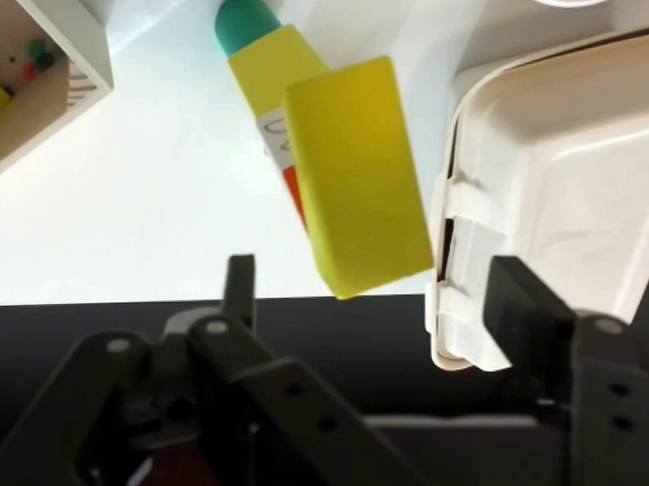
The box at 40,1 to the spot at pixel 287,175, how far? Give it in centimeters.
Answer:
12.0cm
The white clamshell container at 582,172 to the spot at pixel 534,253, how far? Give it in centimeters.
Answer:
5.7cm
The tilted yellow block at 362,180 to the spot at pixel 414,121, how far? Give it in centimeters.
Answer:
21.6cm
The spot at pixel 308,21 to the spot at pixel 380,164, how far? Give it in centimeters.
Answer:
17.1cm
